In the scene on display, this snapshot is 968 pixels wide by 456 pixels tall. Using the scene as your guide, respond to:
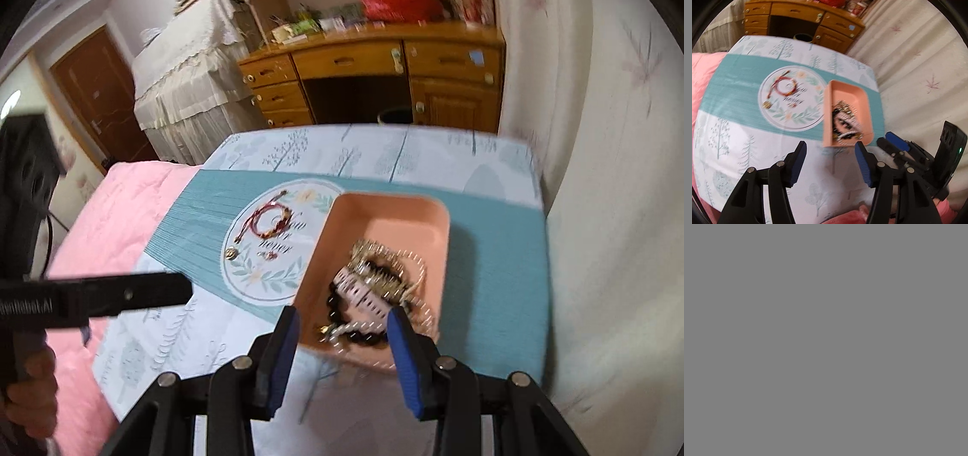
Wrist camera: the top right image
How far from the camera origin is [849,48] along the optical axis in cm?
84.2

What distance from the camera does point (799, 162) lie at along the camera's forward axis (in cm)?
8.7

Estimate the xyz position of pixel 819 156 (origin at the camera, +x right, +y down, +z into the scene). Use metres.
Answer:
(-0.025, 0.097, 0.249)

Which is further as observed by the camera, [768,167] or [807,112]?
[807,112]

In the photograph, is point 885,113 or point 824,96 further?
point 885,113

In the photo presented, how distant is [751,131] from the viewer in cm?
20.0

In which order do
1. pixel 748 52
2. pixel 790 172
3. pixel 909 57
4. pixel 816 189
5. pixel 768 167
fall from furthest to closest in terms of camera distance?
pixel 909 57 → pixel 748 52 → pixel 816 189 → pixel 768 167 → pixel 790 172

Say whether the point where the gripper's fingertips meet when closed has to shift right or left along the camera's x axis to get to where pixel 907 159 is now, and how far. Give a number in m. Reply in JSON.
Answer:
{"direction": "right", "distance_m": 0.111}

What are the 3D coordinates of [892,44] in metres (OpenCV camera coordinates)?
(0.343, -0.394, 0.394)

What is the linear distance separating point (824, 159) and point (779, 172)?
0.662ft

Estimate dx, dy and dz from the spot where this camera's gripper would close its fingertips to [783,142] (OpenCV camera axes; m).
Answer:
(-0.106, 0.026, 0.095)

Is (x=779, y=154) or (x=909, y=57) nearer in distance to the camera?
(x=779, y=154)

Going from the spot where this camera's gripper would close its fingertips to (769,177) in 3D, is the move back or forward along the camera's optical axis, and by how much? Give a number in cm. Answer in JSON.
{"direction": "back", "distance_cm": 7.5}

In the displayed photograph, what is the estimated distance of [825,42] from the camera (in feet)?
2.71

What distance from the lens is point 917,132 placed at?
0.875 ft

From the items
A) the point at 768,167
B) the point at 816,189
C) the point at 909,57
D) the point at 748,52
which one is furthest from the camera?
the point at 909,57

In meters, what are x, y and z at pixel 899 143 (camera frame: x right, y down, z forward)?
(0.139, 0.052, 0.174)

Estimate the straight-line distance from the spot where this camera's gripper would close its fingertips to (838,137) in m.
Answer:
0.14

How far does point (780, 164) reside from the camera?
0.07 metres

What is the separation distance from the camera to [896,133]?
34.6cm

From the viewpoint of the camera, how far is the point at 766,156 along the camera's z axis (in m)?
0.20

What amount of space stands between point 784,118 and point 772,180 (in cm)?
20.5

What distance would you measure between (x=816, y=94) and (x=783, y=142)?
0.523 feet

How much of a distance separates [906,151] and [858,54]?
2.188 feet

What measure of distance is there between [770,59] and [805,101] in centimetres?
19.8

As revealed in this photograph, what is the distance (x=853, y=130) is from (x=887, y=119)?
19.3 cm

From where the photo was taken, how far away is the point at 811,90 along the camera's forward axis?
0.972 feet
